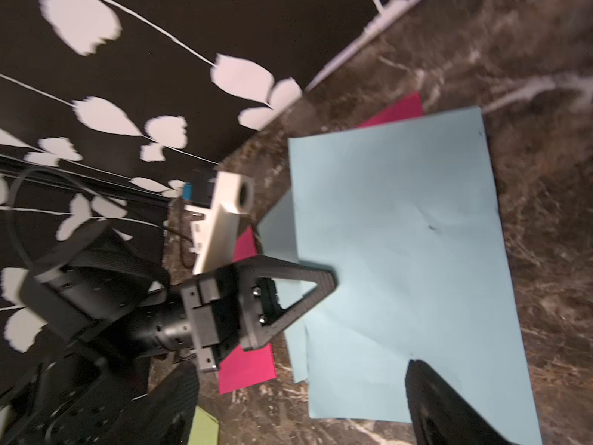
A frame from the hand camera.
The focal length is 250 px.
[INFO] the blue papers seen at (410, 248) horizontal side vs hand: right
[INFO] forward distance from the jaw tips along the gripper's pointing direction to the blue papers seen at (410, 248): 4.3 inches
